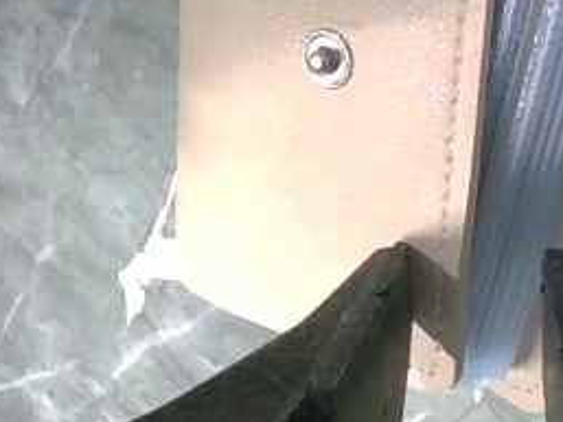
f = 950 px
[INFO] estimated depth of the spot at pixel (x=79, y=64): 236 millimetres
[INFO] dist the spot at pixel (x=49, y=280) to the spot at pixel (x=255, y=418): 197 millimetres
[INFO] nearer of the spot at pixel (x=49, y=280) and the spot at pixel (x=489, y=156): the spot at pixel (x=489, y=156)
[INFO] the spot at pixel (x=9, y=289) to the spot at pixel (x=489, y=156) dist: 186 millimetres
[INFO] the spot at pixel (x=255, y=418) camera distance: 84 millimetres
